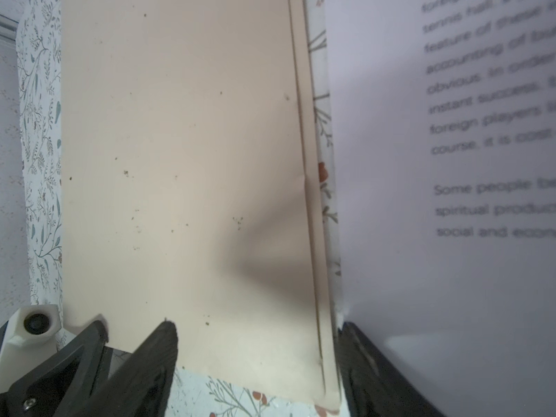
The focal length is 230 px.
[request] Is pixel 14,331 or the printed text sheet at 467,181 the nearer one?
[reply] The printed text sheet at 467,181 is closer to the camera.
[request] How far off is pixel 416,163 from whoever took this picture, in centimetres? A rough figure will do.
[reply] Pixel 416,163 sits about 9 centimetres away.
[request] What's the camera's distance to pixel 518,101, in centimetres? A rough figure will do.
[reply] Maybe 7 centimetres.
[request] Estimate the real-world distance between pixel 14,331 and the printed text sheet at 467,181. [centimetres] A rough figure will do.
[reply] About 33 centimetres apart.
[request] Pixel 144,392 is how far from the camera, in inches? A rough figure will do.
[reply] Pixel 144,392 sits about 3 inches away.
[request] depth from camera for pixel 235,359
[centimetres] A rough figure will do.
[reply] Pixel 235,359 sits about 12 centimetres away.
